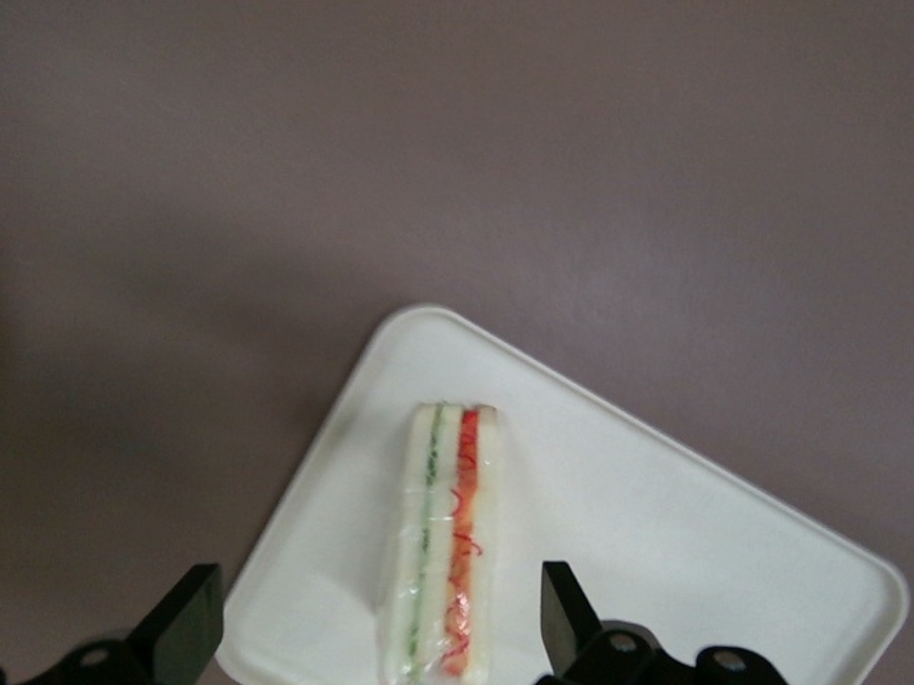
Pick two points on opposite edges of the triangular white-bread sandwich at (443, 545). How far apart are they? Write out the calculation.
True span ≈ 5.4 cm
Edge pixels: (395, 543), (492, 547)
Span in pixels = sqrt((492 - 395)^2 + (547 - 543)^2) = 97 px
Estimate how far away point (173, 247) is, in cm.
30.7
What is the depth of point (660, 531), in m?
0.330
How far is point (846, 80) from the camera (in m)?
0.306
